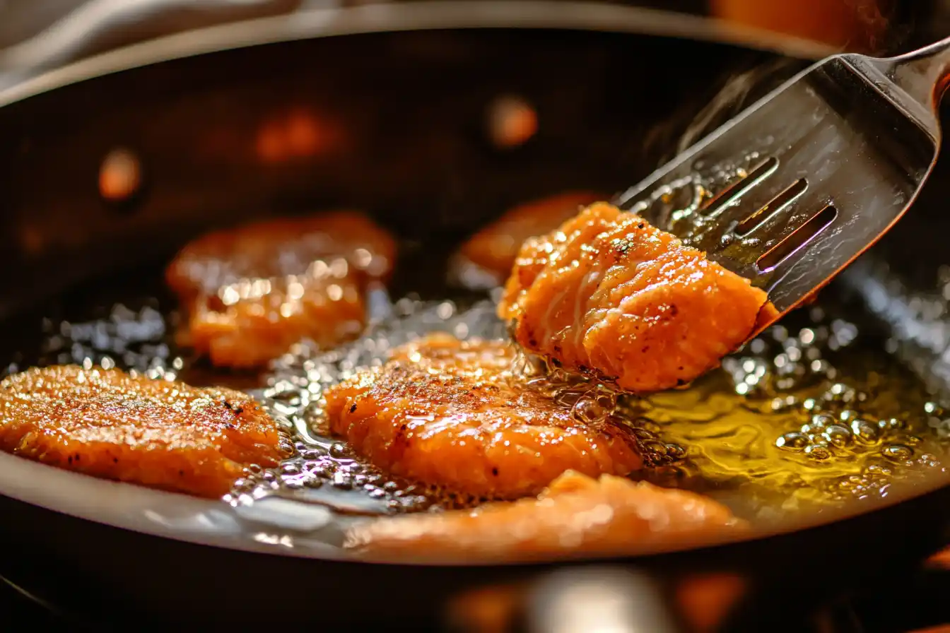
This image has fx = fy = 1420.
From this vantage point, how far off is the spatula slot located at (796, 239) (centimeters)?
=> 36.4 cm
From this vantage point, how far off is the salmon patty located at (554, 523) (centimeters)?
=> 29.0 cm
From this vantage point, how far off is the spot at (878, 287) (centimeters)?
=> 46.9 cm
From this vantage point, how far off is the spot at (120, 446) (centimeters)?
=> 33.5 cm
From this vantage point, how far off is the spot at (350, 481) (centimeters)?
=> 35.4 cm
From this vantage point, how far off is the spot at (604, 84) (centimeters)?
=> 51.1 cm
